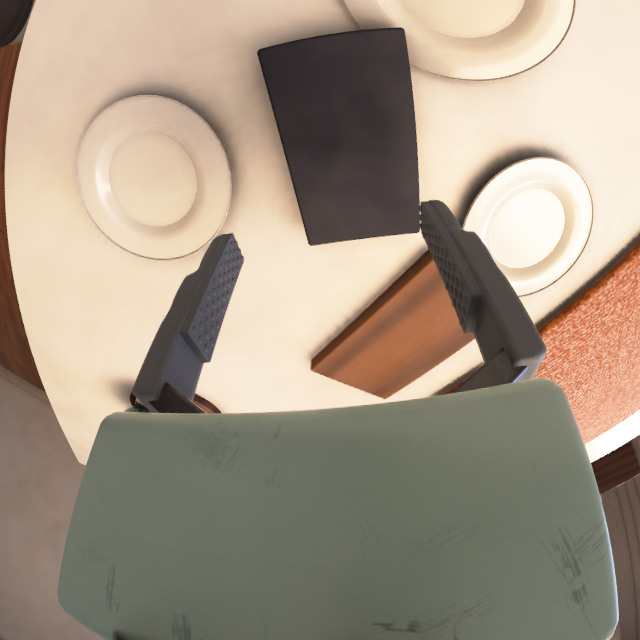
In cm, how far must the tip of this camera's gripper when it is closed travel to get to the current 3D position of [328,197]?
4.6

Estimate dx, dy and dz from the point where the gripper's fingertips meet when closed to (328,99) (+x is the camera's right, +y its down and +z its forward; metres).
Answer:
(0.001, -0.067, -0.006)

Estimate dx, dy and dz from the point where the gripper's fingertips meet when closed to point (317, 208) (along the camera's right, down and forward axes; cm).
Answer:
(-0.4, -2.5, 4.0)

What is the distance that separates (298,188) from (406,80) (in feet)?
0.270

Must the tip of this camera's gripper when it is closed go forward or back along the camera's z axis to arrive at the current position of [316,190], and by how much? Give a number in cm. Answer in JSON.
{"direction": "forward", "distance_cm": 3.2}

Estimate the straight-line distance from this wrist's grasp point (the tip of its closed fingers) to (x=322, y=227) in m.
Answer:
0.052

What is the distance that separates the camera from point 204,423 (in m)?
0.046

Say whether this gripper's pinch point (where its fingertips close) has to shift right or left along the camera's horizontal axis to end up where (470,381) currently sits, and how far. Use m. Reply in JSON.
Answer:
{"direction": "right", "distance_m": 0.029}

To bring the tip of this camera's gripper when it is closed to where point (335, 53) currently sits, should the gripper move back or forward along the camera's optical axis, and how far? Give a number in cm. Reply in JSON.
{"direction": "back", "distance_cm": 2.4}

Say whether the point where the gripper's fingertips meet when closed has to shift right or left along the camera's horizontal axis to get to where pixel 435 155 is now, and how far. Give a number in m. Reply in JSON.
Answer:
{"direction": "right", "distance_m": 0.068}

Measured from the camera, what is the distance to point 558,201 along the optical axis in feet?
0.546

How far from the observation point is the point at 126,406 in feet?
1.362

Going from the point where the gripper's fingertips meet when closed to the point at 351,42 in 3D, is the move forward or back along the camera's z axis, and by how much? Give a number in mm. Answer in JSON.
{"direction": "back", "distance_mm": 28}

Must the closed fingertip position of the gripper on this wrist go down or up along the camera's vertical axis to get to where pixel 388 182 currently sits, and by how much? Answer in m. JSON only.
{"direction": "up", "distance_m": 0.036}

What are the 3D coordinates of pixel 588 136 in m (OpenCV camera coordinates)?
(0.187, -0.128, 0.131)

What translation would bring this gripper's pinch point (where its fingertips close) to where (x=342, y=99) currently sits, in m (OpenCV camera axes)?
(0.008, -0.067, -0.006)

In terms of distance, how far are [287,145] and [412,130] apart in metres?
0.064

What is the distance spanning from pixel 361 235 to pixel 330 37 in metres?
0.114

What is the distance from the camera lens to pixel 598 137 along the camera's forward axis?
129mm

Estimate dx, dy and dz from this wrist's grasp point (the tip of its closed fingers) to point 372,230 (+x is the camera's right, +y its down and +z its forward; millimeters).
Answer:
(28, -15, 50)
